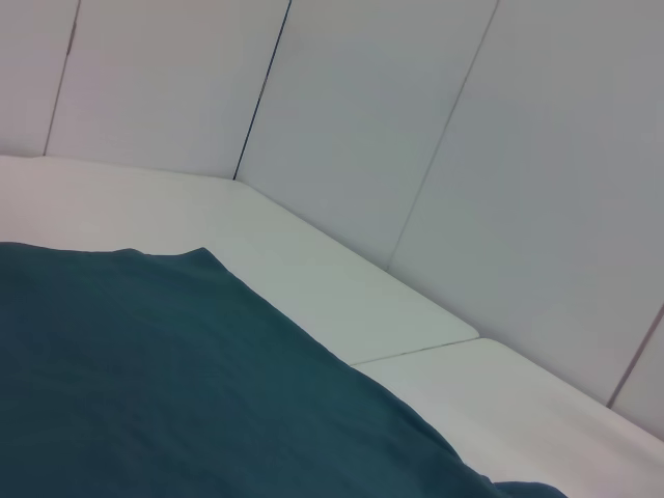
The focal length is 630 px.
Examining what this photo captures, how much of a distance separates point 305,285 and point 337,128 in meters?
0.360

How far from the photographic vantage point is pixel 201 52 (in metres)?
1.031

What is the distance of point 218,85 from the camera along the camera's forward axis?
108.7 cm

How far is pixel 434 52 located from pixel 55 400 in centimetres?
74.4

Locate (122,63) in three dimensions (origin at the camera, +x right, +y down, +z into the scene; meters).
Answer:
(-0.299, -0.281, 0.943)

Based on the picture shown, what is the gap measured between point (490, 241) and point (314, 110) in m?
0.391

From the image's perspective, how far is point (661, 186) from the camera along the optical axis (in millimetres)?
779

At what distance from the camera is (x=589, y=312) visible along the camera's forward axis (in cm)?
83.3

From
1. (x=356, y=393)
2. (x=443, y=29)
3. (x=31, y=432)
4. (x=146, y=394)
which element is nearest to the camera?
(x=31, y=432)

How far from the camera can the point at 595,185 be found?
0.826 m

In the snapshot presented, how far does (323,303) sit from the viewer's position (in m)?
0.788

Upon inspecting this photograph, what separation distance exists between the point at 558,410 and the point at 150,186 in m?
0.652

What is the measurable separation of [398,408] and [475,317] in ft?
1.231

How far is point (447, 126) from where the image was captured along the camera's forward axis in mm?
951

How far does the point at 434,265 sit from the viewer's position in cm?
97.3

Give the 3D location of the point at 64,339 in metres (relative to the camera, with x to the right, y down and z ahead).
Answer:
(-0.206, 0.069, 0.505)

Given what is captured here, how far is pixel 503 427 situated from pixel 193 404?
1.090ft

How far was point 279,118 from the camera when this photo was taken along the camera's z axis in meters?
1.149

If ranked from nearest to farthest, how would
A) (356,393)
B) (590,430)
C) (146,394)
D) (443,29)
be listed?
1. (146,394)
2. (356,393)
3. (590,430)
4. (443,29)

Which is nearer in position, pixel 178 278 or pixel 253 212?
pixel 178 278

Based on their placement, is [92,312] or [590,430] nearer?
[92,312]

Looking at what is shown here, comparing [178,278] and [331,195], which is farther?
[331,195]

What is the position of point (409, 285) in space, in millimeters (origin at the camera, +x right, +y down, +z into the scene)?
(133, 52, 998)
